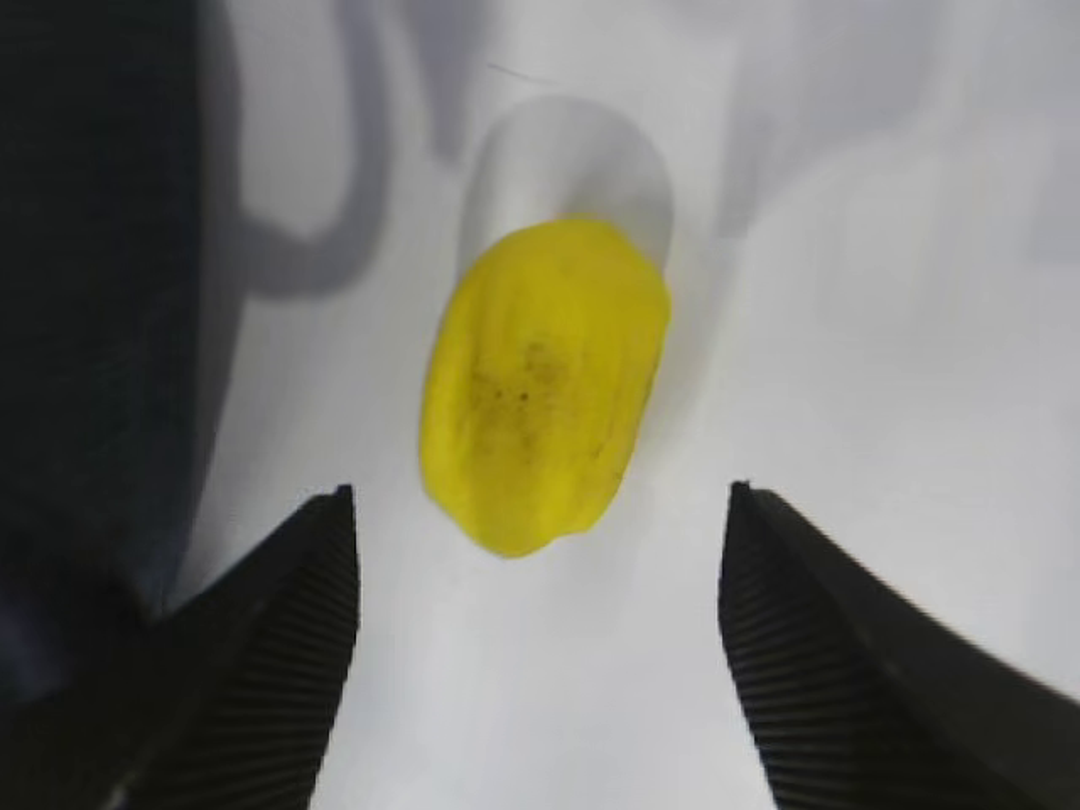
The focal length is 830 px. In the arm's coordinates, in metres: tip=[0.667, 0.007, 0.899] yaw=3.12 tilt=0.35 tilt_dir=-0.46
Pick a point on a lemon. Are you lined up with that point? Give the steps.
Lemon: pixel (544, 407)
Where the gripper would land: (569, 495)
Gap right in the picture ≈ -0.004 m
Gap up in the picture ≈ 0.016 m
Picture right, in the arm's axes = (cos(yaw), sin(yaw)) = (cos(3.12), sin(3.12)) = (-1.000, 0.022)
Picture up, in the arm's axes = (-sin(yaw), cos(yaw)) = (-0.022, -1.000)
Move = gap right × picture right + gap up × picture up = -0.004 × (-1.000, 0.022) + 0.016 × (-0.022, -1.000) = (0.004, -0.016) m
New position = tip + move = (0.667, 0.007) + (0.004, -0.016) = (0.671, -0.009) m
Distance to move = √(0.004² + (-0.016)²) = 0.016 m
Lined up (within 0.02 m)? 0.016 < 0.02, so yes
